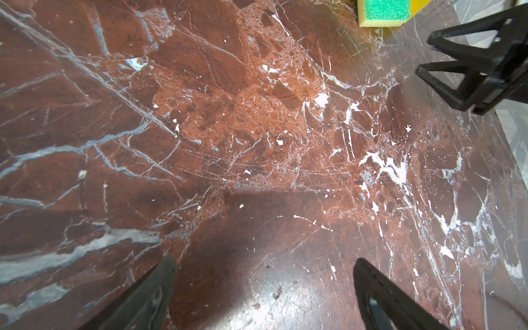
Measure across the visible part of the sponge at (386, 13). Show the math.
Physical size ≈ 7.9 cm
Opposite edges: (358, 13), (410, 13)
Apparent size = 410 - 358 = 52 px
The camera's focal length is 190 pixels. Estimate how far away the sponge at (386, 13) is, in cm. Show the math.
Distance = focal length * physical size / apparent size = 190 * 7.9 / 52 = 28.9 cm
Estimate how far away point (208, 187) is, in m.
0.135
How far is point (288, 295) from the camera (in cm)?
14.0
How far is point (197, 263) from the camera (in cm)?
12.1
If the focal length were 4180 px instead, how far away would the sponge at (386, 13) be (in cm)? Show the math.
Distance = focal length * physical size / apparent size = 4180 * 7.9 / 52 = 635.0 cm
